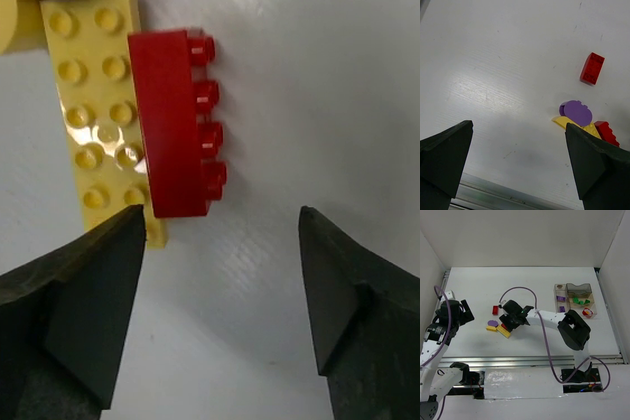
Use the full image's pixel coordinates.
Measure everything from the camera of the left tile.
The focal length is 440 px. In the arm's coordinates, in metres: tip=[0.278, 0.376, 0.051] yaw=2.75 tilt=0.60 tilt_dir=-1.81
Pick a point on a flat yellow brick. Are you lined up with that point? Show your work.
Flat yellow brick: at (97, 119)
Spot straight below the gripper: (232, 184)
Gap right in the image ≈ -0.046 m
Gap up in the image ≈ 0.031 m
Image right, in the arm's axes = (cos(yaw), sin(yaw)) = (cos(2.75), sin(2.75)) = (-0.924, 0.382)
Image up, in the arm's axes = (-sin(yaw), cos(yaw)) = (-0.382, -0.924)
Move = gap right × image right + gap up × image up = -0.046 × (-0.924, 0.382) + 0.031 × (-0.382, -0.924) = (0.031, -0.046) m
New position = tip + move = (0.278, 0.376) + (0.031, -0.046) = (0.309, 0.330) m
Distance to move = √(0.031² + (-0.046)²) = 0.055 m
Lined up (within 0.02 m)? 0.055 ≥ 0.02, so no
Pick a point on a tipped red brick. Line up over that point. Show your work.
Tipped red brick: at (172, 123)
Spot straight below the gripper: (232, 184)
Gap right in the image ≈ -0.016 m
Gap up in the image ≈ 0.031 m
Image right, in the arm's axes = (cos(yaw), sin(yaw)) = (cos(2.75), sin(2.75)) = (-0.924, 0.382)
Image up, in the arm's axes = (-sin(yaw), cos(yaw)) = (-0.382, -0.924)
Move = gap right × image right + gap up × image up = -0.016 × (-0.924, 0.382) + 0.031 × (-0.382, -0.924) = (0.003, -0.035) m
New position = tip + move = (0.278, 0.376) + (0.003, -0.035) = (0.281, 0.341) m
Distance to move = √(0.003² + (-0.035)²) = 0.035 m
Lined up already (within 0.02 m)? 0.035 ≥ 0.02, so no
